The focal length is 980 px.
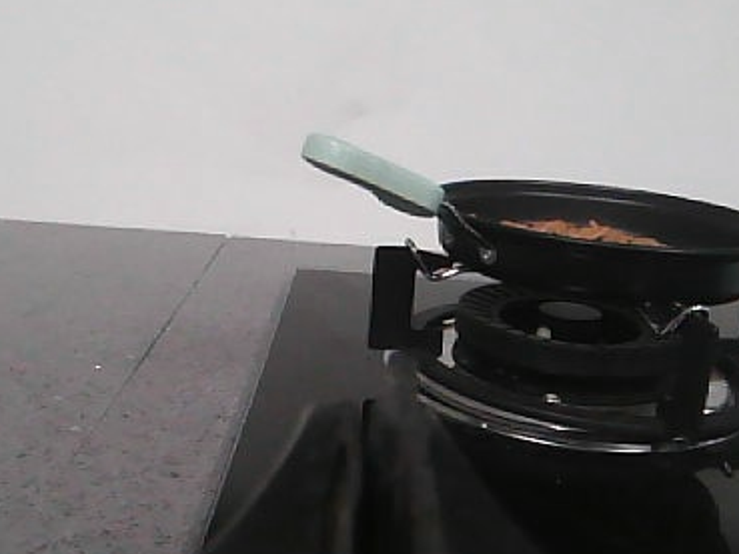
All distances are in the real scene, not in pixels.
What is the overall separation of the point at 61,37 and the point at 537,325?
44.0cm

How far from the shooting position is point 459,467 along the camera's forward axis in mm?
105

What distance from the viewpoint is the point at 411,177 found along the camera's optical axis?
391 millimetres

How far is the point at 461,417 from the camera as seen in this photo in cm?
42.3

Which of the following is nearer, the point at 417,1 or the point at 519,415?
the point at 519,415

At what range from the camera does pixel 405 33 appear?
709mm

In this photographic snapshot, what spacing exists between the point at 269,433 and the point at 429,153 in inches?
14.56

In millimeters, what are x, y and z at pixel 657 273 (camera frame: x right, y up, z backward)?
(115, 2, -389)

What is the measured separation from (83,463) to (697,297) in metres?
0.25

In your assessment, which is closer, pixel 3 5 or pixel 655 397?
pixel 655 397

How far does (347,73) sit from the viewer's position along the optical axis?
718 millimetres

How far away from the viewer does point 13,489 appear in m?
0.36

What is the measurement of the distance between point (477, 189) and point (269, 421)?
7.02 inches

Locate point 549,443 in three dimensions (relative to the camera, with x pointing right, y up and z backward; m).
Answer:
(0.074, -0.068, -0.404)

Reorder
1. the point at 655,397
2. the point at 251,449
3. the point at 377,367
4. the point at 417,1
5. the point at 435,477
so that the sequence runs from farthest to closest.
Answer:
1. the point at 417,1
2. the point at 377,367
3. the point at 655,397
4. the point at 251,449
5. the point at 435,477

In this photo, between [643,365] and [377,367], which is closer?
[643,365]

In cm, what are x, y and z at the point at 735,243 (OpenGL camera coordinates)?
(17.7, 1.7, -47.5)

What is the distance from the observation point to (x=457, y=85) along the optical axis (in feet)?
2.36

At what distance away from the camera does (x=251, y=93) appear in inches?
28.45

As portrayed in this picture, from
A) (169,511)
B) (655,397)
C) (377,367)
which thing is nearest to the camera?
(169,511)

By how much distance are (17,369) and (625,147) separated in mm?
466

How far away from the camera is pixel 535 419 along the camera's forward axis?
0.41 metres

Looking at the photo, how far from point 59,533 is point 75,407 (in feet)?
0.35
